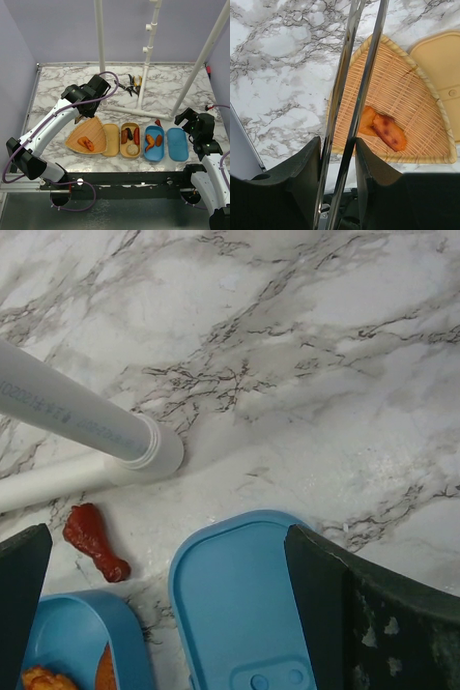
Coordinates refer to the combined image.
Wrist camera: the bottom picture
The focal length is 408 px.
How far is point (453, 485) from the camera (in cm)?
21.0
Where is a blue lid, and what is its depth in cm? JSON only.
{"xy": [261, 634], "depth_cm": 23.4}
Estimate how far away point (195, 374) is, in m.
0.280
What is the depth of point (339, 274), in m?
0.249
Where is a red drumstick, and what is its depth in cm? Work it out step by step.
Position in the image: (95, 542)
Endpoints: (73, 506), (113, 582)
Size in the image = √((113 − 73)² + (582 − 506)²) = 86 px
Physical size ≈ 6.0 cm
Distance = focal length × physical size ÷ size in the image = 408 × 6.0 ÷ 86 = 28.5 cm
